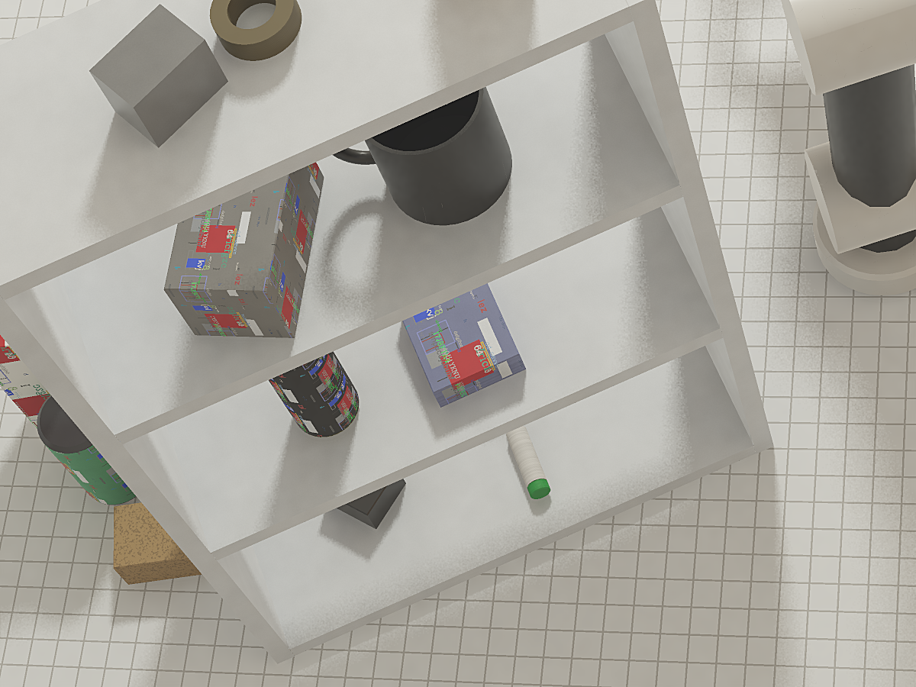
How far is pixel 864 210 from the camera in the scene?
2087 millimetres

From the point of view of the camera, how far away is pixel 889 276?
2151 mm

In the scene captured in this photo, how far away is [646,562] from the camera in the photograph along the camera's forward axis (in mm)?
2120

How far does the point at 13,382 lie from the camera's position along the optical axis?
2.18m

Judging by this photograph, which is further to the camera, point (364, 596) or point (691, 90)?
point (691, 90)

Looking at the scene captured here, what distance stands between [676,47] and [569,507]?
0.47 meters

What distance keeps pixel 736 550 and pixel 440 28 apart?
691 mm

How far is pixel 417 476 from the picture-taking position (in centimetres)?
218.3

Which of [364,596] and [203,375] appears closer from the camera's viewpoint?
[203,375]

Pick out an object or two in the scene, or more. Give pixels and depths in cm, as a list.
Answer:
- box [463,345]: 194.6 cm

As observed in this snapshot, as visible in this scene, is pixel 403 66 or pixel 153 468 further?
pixel 153 468

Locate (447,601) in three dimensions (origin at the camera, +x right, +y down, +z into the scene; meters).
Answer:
(-0.009, 0.218, 2.143)

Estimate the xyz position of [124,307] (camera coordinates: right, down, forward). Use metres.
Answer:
(-0.236, -0.026, 1.797)

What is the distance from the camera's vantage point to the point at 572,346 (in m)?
1.96

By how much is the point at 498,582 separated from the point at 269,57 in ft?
2.25

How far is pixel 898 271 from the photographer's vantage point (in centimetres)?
214.9

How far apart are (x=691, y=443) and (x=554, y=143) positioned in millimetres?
445

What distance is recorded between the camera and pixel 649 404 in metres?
2.17
